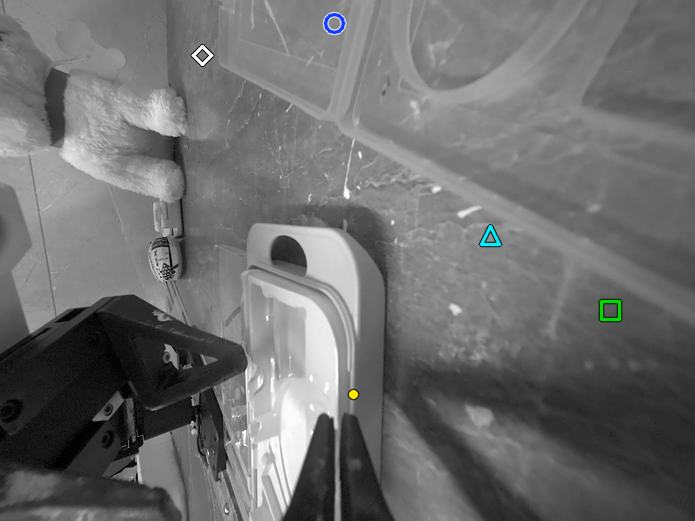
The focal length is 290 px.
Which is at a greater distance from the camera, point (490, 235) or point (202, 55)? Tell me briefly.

When point (490, 235) and point (202, 55) are compared by camera distance, the farther is point (202, 55).

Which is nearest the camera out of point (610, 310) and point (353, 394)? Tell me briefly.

Of point (353, 394) and point (610, 310), the one nearer the lens is point (610, 310).

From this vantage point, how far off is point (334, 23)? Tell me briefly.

From the viewpoint of this photo, point (334, 23) is 11.7cm away.

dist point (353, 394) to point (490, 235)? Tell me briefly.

The Euclidean distance from point (353, 394) to point (490, 235) measures 6.4cm.

